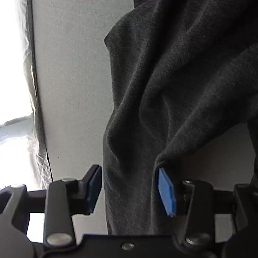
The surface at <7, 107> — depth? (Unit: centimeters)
Its depth is about 37.3 centimeters.
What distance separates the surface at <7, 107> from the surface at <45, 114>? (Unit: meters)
About 0.078 meters apart.
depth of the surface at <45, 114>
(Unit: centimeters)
Somewhere near 42.7 centimeters.
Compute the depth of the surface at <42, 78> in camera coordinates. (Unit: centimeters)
Maybe 39.2 centimeters.
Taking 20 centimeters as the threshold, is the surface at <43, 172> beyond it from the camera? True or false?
true
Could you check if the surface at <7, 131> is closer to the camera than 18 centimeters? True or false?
false
